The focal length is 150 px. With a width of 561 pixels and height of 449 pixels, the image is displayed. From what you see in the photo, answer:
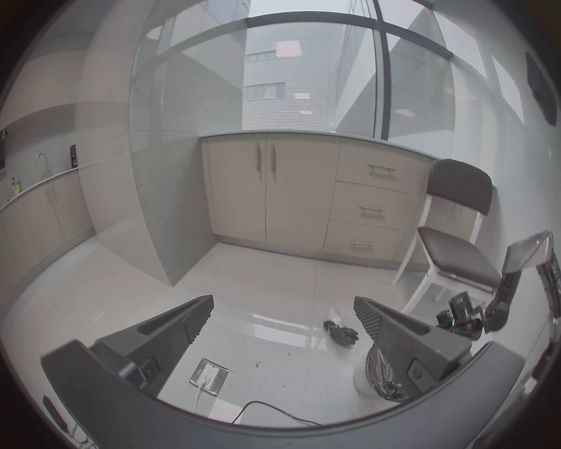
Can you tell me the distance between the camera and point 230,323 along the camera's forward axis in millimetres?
590

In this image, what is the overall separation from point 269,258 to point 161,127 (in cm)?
98.0

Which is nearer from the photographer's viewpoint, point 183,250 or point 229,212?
point 183,250

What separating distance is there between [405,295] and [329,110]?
1.435 metres

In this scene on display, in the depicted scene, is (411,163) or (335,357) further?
(411,163)

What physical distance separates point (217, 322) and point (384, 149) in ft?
3.758

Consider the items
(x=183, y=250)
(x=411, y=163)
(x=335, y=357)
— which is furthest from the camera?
(x=183, y=250)

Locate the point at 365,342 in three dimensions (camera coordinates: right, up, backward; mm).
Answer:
(377, -519, -505)

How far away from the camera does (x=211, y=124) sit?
32.87 inches

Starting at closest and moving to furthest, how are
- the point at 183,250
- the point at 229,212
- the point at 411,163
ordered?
the point at 411,163
the point at 183,250
the point at 229,212

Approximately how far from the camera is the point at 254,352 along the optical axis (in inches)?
18.98

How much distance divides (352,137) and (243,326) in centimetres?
100.7

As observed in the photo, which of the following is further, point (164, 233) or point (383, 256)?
point (383, 256)

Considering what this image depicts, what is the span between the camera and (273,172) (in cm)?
79.5

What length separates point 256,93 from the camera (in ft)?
3.442

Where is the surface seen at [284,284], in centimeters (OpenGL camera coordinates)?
(2.3, -34.1, -82.4)

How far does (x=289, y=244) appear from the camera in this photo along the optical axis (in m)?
0.973

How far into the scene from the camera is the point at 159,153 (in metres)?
0.537

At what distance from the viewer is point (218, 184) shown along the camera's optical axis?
89.3cm

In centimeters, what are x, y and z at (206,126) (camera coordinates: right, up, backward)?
(-46.7, 61.7, -79.1)

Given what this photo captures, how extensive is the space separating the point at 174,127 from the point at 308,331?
1.148 metres

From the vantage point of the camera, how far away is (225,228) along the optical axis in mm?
1031

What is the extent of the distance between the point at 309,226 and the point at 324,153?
41.0 cm
